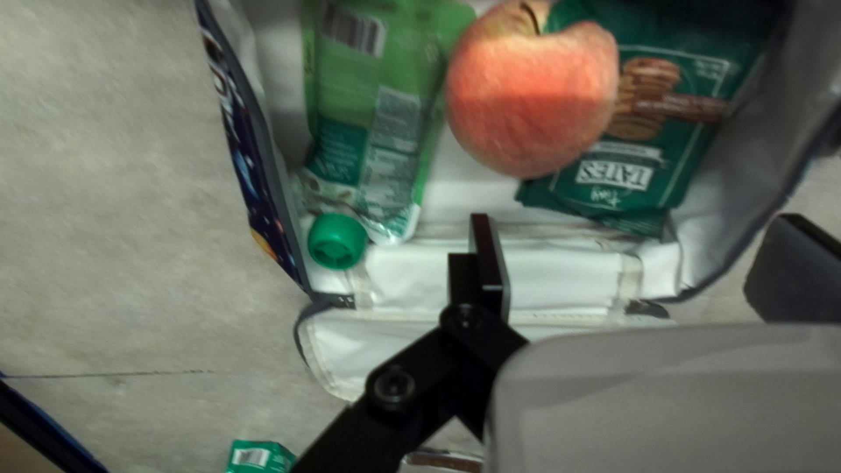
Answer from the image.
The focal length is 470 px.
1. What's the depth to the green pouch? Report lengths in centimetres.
23.3 cm
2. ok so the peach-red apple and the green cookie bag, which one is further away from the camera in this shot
the green cookie bag
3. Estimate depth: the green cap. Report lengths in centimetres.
24.3 cm
